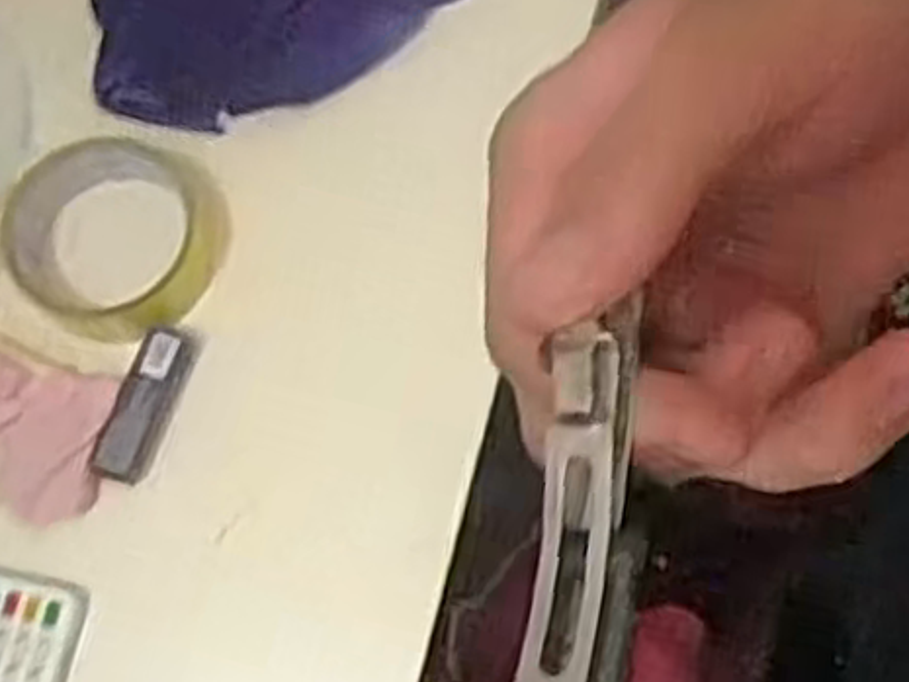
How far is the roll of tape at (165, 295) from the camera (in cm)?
58.3
